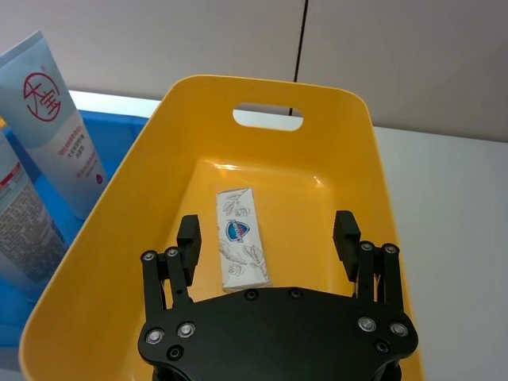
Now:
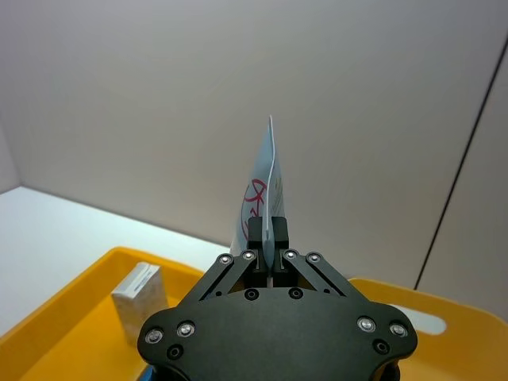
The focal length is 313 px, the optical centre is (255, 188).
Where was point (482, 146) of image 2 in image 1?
out of view
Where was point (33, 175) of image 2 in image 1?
out of view
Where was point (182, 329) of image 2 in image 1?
on the gripper
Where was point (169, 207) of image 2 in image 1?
out of view
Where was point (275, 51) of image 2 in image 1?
out of view
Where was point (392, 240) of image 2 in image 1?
[255, 36]
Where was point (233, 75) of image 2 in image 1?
out of view
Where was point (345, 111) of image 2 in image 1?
out of view
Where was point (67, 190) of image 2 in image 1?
out of view
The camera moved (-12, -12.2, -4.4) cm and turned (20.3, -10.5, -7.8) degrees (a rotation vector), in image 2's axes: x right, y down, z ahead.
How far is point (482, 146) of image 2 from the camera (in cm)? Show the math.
Match in image 1: out of view, so can't triangulate
Depth by eye ≈ 39.9 cm
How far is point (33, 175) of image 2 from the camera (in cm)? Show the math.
Match in image 1: out of view, so can't triangulate
Depth by eye ≈ 76.1 cm
